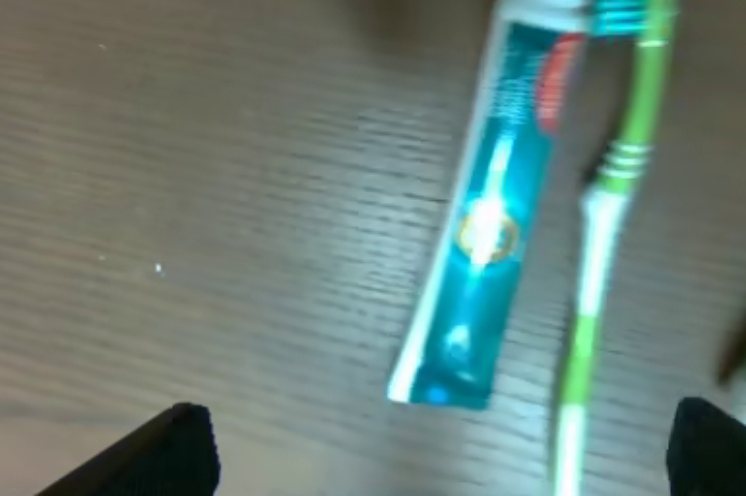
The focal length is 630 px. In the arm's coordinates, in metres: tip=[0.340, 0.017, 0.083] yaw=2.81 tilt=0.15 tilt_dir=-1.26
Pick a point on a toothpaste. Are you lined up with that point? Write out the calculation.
Toothpaste: pixel (498, 190)
Spot straight below the gripper: (448, 238)
Offset right in the picture ≈ 0.012 m
Offset up in the picture ≈ 0.016 m
Picture right, in the arm's axes = (cos(yaw), sin(yaw)) = (cos(2.81), sin(2.81)) = (-0.946, 0.326)
Picture up, in the arm's axes = (-sin(yaw), cos(yaw)) = (-0.326, -0.946)
Move = offset right × picture right + offset up × picture up = 0.012 × (-0.946, 0.326) + 0.016 × (-0.326, -0.946) = (-0.017, -0.011) m
New position = tip + move = (0.340, 0.017) + (-0.017, -0.011) = (0.323, 0.006) m
Distance to move = √((-0.017)² + (-0.011)²) = 0.02025 m
Lined up (within 0.02 m)? 0.02025 ≥ 0.02, so no
